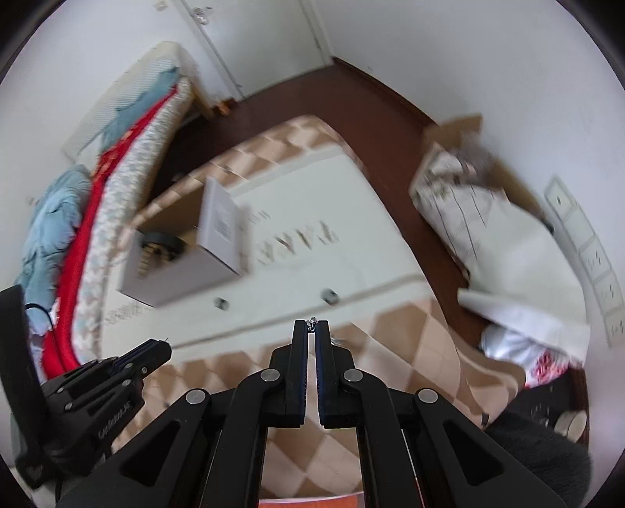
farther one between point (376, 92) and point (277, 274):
point (376, 92)
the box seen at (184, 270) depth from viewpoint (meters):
0.26
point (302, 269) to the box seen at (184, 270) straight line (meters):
0.14
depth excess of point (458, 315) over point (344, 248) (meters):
0.30
